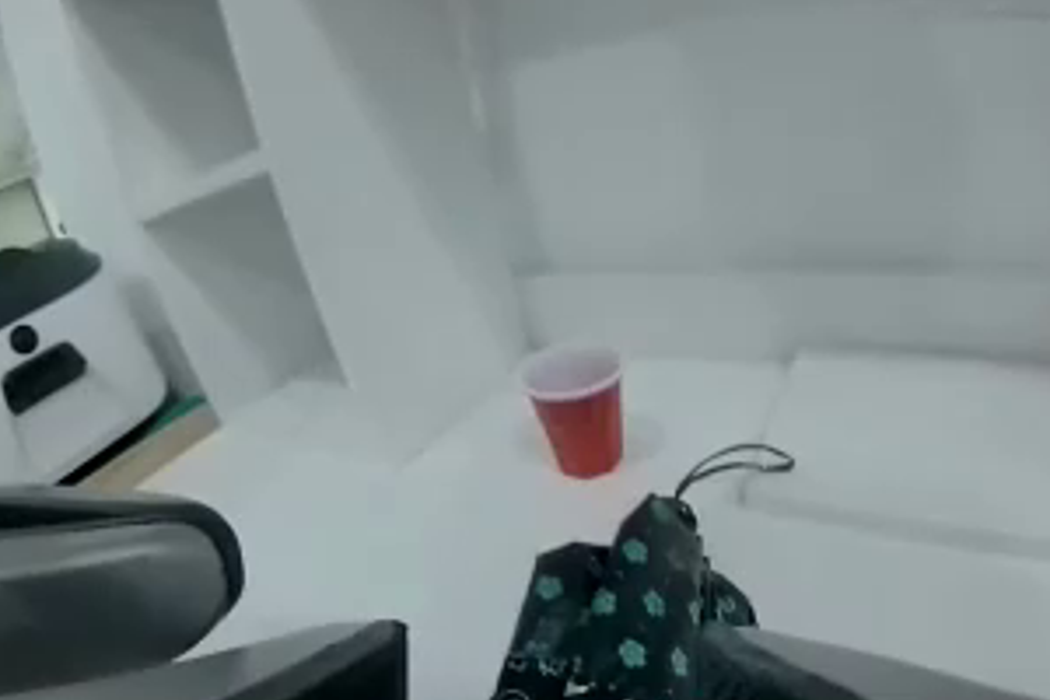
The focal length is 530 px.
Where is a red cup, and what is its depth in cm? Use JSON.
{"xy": [579, 446], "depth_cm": 36.9}
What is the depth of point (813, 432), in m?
0.361
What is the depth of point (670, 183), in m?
0.468
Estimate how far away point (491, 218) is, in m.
0.537
